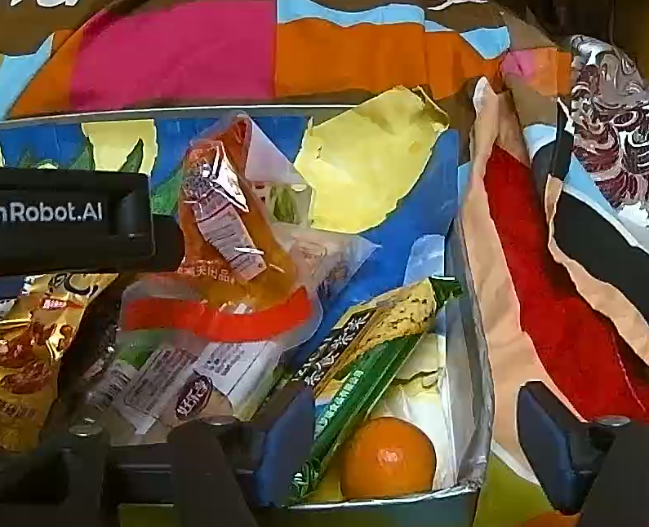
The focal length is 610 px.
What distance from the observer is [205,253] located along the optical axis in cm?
23.4

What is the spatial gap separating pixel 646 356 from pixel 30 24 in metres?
0.480

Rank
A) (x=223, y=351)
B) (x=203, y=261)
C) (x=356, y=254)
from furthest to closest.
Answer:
(x=356, y=254)
(x=203, y=261)
(x=223, y=351)

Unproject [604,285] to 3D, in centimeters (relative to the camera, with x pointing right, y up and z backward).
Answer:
(11.0, -0.9, -22.3)

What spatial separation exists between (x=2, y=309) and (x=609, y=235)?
0.880 feet

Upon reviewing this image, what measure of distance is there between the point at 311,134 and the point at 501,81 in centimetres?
13.6

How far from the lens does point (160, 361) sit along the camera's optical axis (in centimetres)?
20.7

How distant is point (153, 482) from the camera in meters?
0.087

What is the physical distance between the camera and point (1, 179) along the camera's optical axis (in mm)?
121

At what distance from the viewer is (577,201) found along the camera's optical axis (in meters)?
0.267

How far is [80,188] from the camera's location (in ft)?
0.437

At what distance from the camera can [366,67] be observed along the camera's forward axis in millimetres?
380

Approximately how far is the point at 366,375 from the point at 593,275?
0.109 metres

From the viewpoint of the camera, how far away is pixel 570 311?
0.734 feet

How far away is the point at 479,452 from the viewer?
6.40 inches

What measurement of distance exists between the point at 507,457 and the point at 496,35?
13.62 inches

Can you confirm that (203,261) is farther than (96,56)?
No

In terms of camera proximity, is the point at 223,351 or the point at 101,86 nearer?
the point at 223,351

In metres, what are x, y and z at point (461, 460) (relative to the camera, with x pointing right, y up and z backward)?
(0.040, -0.060, -0.174)

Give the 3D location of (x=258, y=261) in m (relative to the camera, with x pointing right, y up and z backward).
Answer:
(-0.025, 0.001, -0.226)

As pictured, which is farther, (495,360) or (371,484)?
(495,360)

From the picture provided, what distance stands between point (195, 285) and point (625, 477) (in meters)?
0.178

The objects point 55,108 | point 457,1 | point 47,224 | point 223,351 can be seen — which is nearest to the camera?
point 47,224
